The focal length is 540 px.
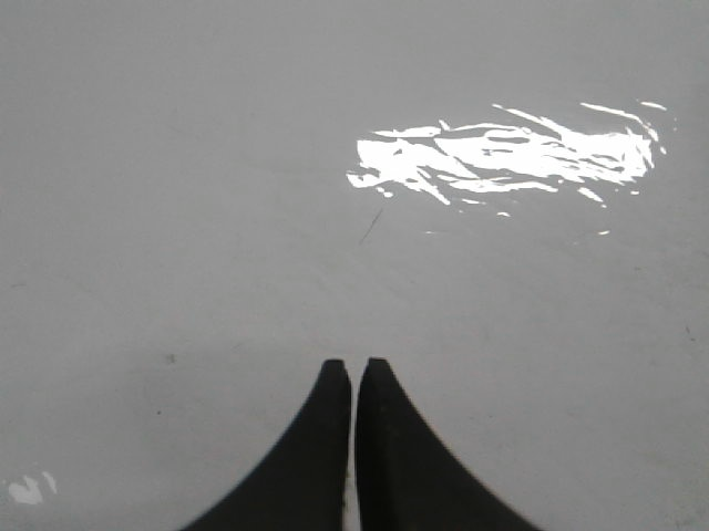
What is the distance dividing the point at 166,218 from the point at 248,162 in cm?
3.8

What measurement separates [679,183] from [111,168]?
0.224m

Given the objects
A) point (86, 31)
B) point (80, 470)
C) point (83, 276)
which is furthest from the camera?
point (86, 31)

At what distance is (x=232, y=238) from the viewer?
20.6 centimetres

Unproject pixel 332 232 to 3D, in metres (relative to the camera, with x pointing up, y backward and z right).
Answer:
(0.004, -0.209, -0.009)

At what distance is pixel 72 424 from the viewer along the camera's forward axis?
18.0 cm

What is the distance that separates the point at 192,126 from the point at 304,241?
0.222 feet

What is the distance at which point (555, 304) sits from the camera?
20.2cm

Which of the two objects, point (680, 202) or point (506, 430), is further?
point (680, 202)

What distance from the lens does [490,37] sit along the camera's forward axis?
0.240 m

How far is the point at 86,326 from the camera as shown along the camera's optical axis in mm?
192

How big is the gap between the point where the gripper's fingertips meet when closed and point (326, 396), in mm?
24

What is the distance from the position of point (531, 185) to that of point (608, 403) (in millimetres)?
85

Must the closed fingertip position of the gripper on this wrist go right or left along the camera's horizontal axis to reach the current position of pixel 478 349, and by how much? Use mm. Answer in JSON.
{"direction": "right", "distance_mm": 44}

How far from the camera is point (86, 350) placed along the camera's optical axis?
189 millimetres

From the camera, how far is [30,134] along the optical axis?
0.217 m

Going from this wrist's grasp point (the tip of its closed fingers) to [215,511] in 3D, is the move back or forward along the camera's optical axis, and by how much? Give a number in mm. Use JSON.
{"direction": "back", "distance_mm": 52}

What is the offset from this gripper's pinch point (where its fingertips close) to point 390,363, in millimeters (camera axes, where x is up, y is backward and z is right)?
(-9, -77, 13)

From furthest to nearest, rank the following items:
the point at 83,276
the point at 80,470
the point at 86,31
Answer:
the point at 86,31 > the point at 83,276 > the point at 80,470

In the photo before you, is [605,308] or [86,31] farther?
[86,31]

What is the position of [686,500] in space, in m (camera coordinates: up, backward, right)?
(-0.084, -0.179, 0.108)

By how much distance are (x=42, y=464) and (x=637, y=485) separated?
19.2cm

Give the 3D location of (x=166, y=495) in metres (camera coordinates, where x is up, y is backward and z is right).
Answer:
(-0.080, -0.174, -0.060)

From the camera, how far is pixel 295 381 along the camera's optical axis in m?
0.189

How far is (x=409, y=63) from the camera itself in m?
0.236

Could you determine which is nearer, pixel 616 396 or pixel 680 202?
pixel 616 396

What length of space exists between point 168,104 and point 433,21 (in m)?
0.119
